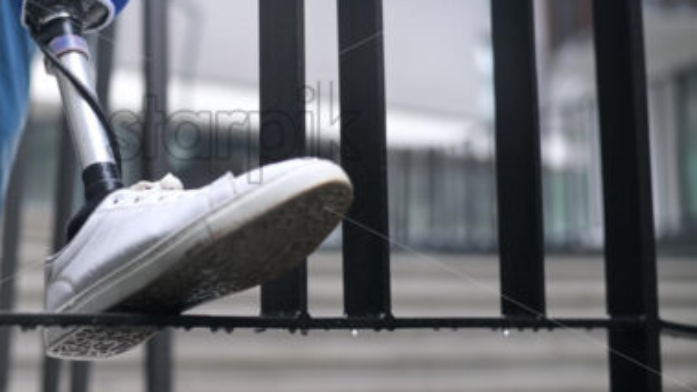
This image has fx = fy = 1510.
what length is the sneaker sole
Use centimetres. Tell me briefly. 27 cm, roughly.
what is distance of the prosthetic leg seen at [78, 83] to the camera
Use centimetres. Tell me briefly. Estimated at 126 cm.
